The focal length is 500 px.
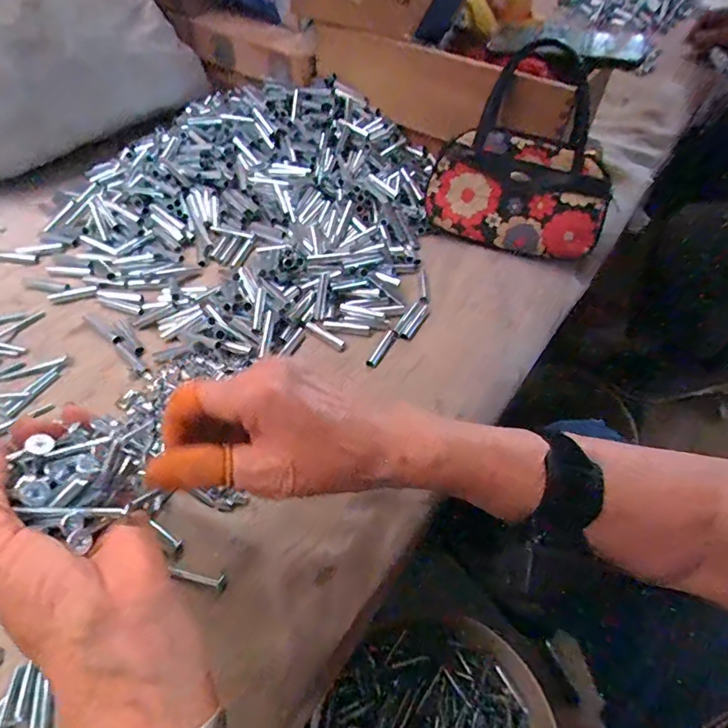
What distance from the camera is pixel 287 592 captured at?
33.6cm

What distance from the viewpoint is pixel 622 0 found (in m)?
0.992

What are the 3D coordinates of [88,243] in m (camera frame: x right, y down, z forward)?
(-0.299, -0.131, 0.539)

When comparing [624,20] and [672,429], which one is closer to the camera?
[624,20]

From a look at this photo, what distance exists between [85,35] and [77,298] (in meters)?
0.302

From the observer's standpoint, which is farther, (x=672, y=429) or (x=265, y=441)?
(x=672, y=429)

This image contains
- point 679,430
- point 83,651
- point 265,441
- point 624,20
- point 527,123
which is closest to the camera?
point 83,651

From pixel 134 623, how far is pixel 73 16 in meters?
0.613

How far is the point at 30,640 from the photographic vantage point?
20.7cm

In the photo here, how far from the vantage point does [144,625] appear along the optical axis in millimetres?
224

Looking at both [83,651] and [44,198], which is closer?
[83,651]

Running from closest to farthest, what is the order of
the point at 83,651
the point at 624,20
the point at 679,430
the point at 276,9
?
1. the point at 83,651
2. the point at 276,9
3. the point at 624,20
4. the point at 679,430

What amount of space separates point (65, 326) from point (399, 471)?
37.7cm

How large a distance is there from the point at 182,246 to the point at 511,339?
35.8 cm

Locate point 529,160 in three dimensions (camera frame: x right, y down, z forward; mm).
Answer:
(168, -207, 504)

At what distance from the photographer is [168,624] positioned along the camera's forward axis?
9.09 inches

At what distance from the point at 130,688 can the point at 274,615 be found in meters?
0.132

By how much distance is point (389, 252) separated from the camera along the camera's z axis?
0.531 meters

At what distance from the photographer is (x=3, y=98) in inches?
20.39

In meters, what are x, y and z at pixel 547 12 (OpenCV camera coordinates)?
(0.412, -0.788, 1.110)

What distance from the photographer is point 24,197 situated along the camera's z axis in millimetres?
589

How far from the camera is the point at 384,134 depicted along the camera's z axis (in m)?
0.612

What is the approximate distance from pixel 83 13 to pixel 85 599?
1.983ft
